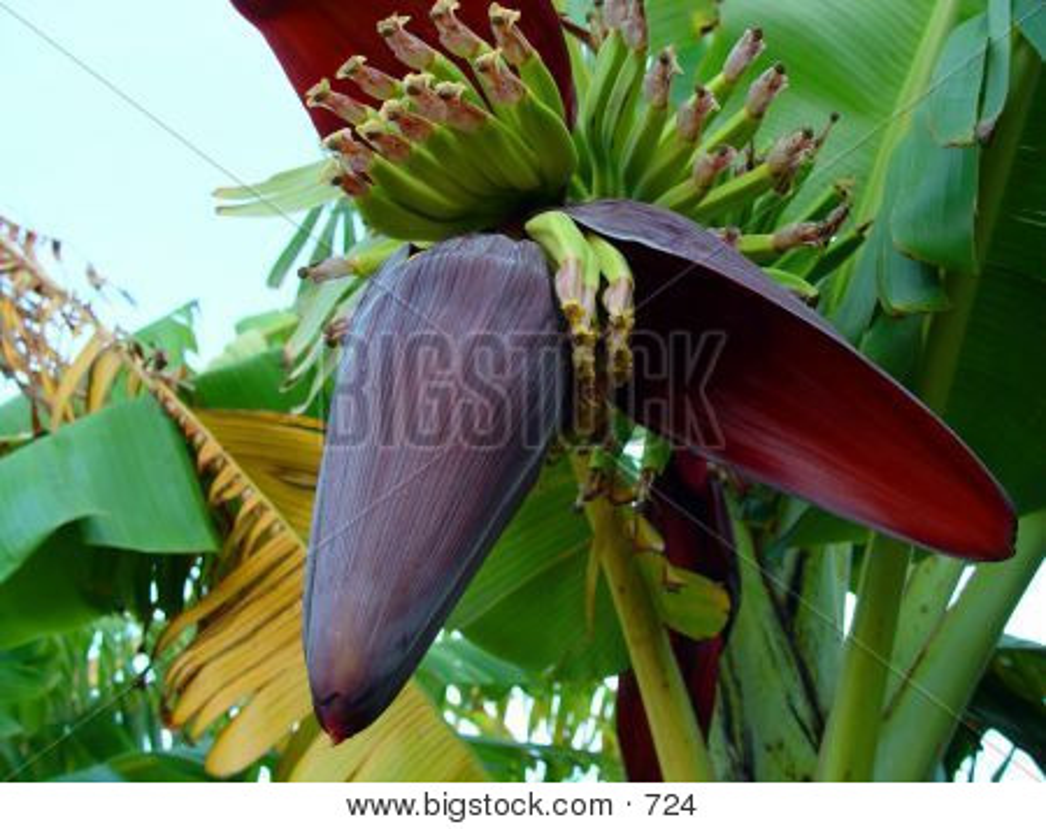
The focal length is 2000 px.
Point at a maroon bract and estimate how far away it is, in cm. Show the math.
Location: (426, 460)
Edges: (333, 734), (500, 238)
Apparent span = √((500 − 333)² + (734 − 238)²) = 523 px
Real span ≈ 22.2 cm
Depth = focal length × real span / apparent span = 2000 × 22.2 / 523 = 84.9 cm
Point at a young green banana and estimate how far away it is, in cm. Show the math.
Location: (649, 117)
Edges: (626, 191), (670, 47)
Apparent span = √((670 − 626)² + (191 − 47)²) = 151 px
Real span ≈ 7.5 cm
Depth = focal length × real span / apparent span = 2000 × 7.5 / 151 = 99.3 cm
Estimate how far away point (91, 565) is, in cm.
139.5
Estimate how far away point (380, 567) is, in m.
0.814
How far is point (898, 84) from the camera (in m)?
1.314
